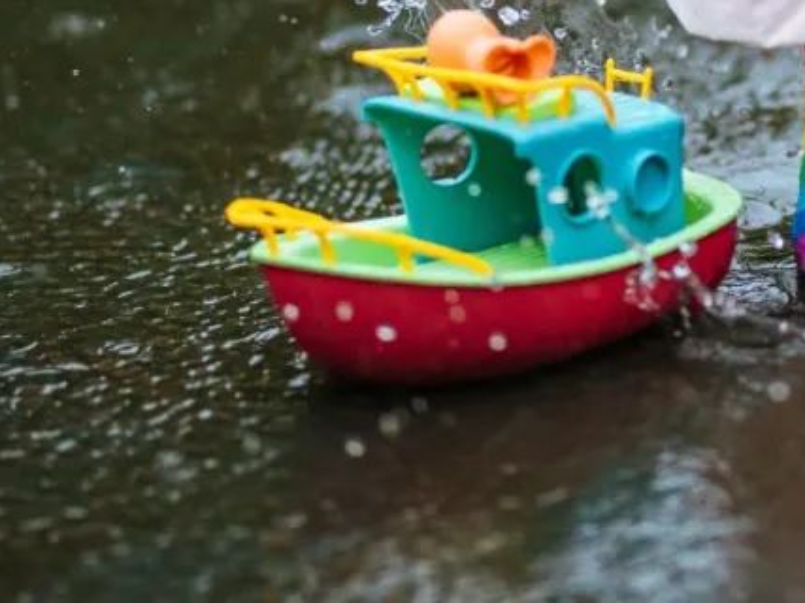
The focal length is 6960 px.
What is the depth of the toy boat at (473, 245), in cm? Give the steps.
Opposite edges: (223, 210), (741, 210)
True span ~ 24.2 cm
Apparent span = 741 - 223 = 518 px
Depth = focal length * true span / apparent span = 6960 * 24.2 / 518 = 325.2 cm
